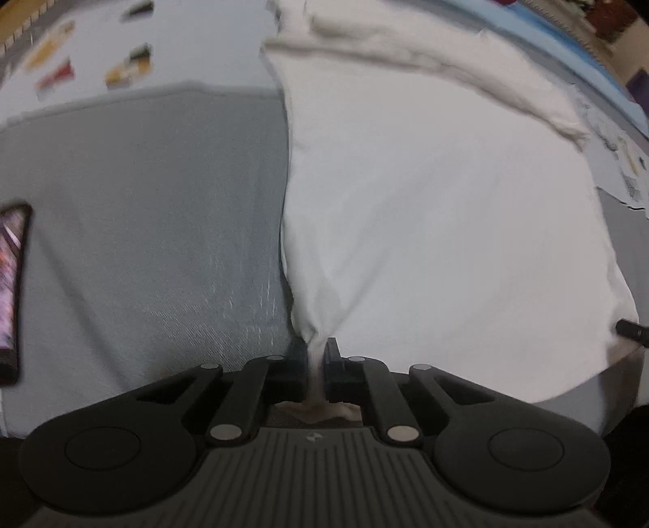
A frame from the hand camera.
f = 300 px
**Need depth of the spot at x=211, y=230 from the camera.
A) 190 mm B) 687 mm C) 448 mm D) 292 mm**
A)

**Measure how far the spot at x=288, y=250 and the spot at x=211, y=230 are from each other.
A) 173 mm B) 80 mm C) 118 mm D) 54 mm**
D)

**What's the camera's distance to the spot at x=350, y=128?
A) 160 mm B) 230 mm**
B)

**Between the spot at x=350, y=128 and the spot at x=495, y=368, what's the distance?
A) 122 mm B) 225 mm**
B)

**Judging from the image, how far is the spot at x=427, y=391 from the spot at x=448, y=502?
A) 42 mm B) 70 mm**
A)

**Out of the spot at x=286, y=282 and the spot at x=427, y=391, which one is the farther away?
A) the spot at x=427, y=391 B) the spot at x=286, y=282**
B)

